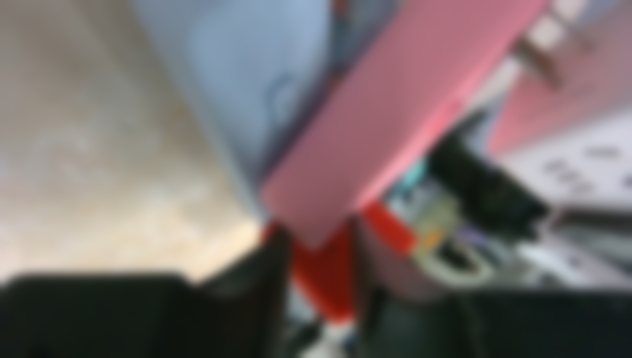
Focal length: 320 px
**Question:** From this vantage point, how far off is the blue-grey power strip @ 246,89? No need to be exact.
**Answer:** Approximately 0.09 m.

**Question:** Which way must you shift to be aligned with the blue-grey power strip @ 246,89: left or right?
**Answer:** Left.

